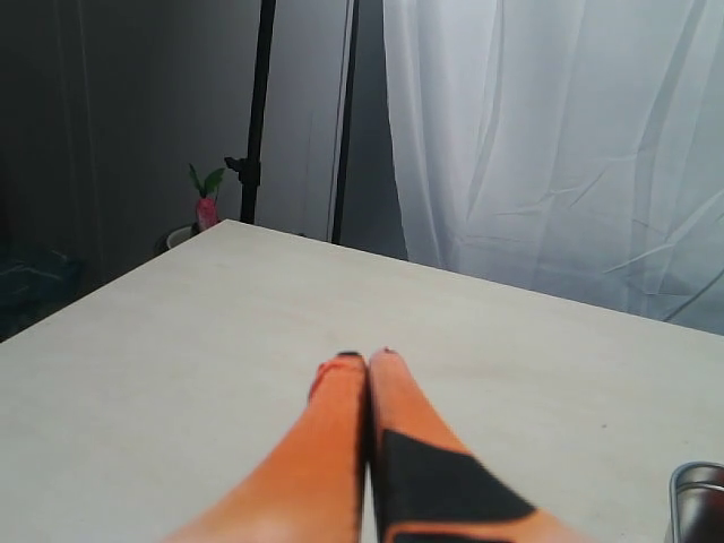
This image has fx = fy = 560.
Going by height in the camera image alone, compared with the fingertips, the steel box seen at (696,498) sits lower.
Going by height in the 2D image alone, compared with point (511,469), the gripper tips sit higher.
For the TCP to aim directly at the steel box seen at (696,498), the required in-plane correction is 197 mm to the right and 185 mm down.
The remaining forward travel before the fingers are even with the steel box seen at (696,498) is 158 mm.
